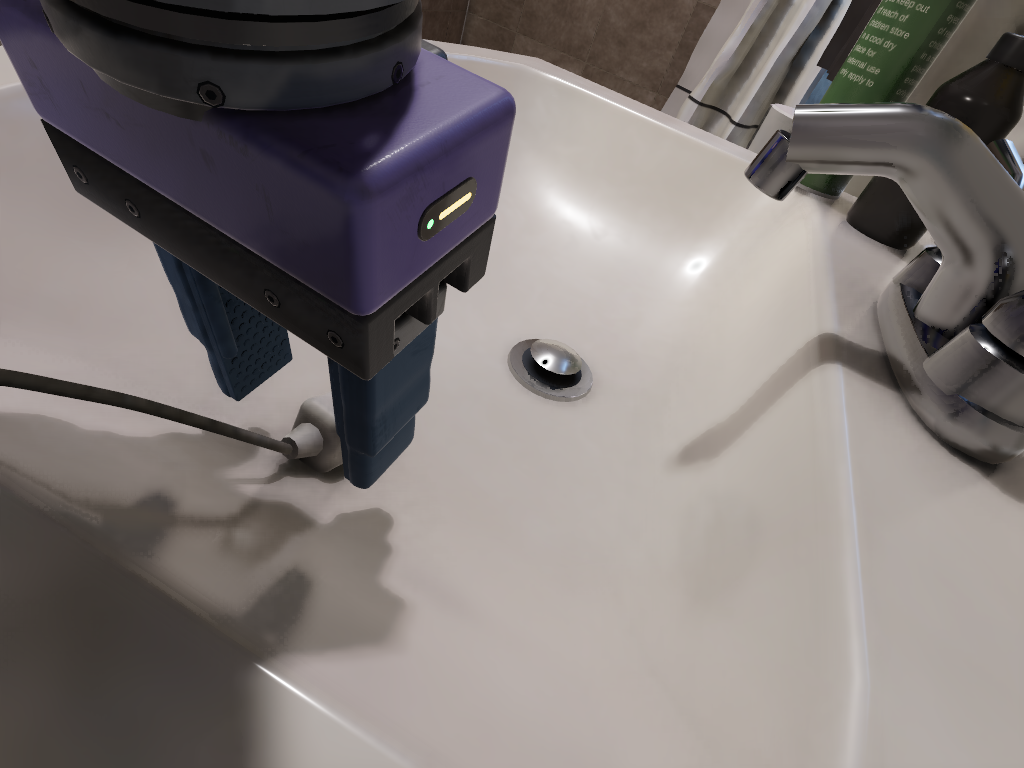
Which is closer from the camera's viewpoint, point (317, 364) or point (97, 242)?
point (97, 242)

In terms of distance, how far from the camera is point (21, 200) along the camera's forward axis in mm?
211

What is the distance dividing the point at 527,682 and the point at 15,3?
0.184 m

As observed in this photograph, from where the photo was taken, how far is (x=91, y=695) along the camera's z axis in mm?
86

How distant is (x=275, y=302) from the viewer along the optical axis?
0.120 metres

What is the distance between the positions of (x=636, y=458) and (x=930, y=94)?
1.691 ft

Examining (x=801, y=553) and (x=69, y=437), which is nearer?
(x=69, y=437)

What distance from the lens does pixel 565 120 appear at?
529 millimetres

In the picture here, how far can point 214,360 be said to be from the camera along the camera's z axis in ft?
0.631

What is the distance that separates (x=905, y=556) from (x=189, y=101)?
21.0 cm

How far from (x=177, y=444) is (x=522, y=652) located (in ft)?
0.437

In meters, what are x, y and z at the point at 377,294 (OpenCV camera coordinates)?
(-0.025, -0.017, 0.104)

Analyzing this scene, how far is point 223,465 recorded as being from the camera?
7.54 inches

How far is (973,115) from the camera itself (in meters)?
0.369

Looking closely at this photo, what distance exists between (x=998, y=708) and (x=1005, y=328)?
0.467 feet

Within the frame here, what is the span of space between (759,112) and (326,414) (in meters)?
1.515

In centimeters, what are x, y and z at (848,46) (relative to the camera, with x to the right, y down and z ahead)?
(52.3, -52.5, 86.0)

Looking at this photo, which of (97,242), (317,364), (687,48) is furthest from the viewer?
(687,48)

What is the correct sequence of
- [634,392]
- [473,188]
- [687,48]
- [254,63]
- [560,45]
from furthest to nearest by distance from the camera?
[560,45] > [687,48] > [634,392] > [473,188] > [254,63]

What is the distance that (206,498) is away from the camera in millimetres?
157

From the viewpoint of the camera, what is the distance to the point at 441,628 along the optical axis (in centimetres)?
15.8

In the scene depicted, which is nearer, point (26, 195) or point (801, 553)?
point (801, 553)

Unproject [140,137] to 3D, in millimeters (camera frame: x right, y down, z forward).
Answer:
(-71, -47, 106)
